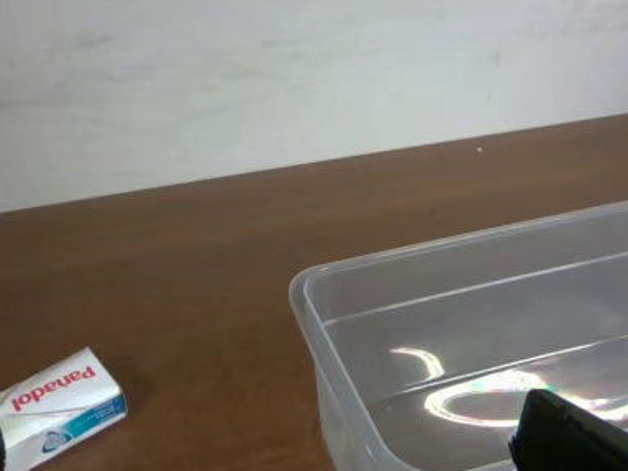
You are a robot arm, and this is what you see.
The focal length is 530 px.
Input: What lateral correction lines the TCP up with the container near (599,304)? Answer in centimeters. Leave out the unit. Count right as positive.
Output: 20.5
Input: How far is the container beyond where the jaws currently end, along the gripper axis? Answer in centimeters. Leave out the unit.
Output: 20.0
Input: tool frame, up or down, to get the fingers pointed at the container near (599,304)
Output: down
